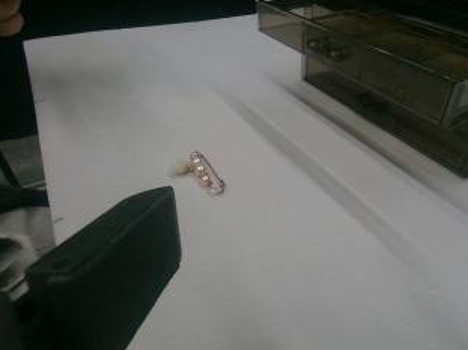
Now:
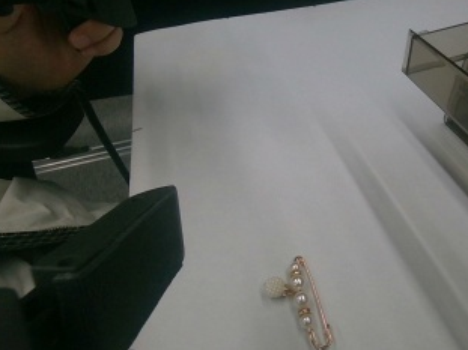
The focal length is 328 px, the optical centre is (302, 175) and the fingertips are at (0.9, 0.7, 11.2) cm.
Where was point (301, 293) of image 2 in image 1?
[200, 165]
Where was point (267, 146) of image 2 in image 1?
[166, 101]
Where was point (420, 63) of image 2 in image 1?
[272, 25]
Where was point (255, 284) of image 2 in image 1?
[162, 168]
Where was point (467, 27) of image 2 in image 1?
[300, 0]
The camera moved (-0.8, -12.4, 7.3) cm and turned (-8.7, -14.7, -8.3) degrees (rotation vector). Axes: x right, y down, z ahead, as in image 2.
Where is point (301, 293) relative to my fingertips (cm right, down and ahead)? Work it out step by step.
Match in image 1: (200, 165)
Lens distortion: small
Corrected for the turn = (200, 165) rotated by (8.7, 14.7, 8.3) degrees = (292, 108)
Disparity in y = 108 - 293 = -185 px
Pixels from centre = 108 - 175 = -67 px
Depth = (focal length × move down - pixels from centre × move ahead) / disparity = (328 × (-12.4) - (-67) × 7.3) / (-185) = (-4067.2 - (-489.1)) / (-185) = -3578.1 / (-185) = 19.3 cm
Right of the camera = (x - centre x) × depth / focal length = (301 - 302) × 19.3 / 328 = -0.1 cm
Down from the camera = (y - centre y) × depth / focal length = (293 - 175) × 19.3 / 328 = 6.9 cm
From the fingertips = (right, down, depth) - fingertips = (-0.1, 6.9, 19.3) - (0.9, 0.7, 11.2) = (-1.0, 6.2, 8.1) cm
Between the fingers? no
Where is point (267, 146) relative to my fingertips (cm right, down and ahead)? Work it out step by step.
Match in image 1: (166, 101)
Lens distortion: small
Corrected for the turn = (166, 101) rotated by (8.7, 14.7, 8.3) degrees = (268, 40)
Disparity in y = 40 - 146 = -106 px
Pixels from centre = 40 - 175 = -135 px
Depth = (focal length × move down - pixels from centre × move ahead) / disparity = (328 × (-12.4) - (-135) × 7.3) / (-106) = (-4067.2 - (-985.5)) / (-106) = -3081.7 / (-106) = 29.1 cm
Right of the camera = (x - centre x) × depth / focal length = (267 - 302) × 29.1 / 328 = -3.1 cm
Down from the camera = (y - centre y) × depth / focal length = (146 - 175) × 29.1 / 328 = -2.6 cm
From the fingertips = (right, down, depth) - fingertips = (-3.1, -2.6, 29.1) - (0.9, 0.7, 11.2) = (-4.0, -3.3, 17.9) cm
Between the fingers? no
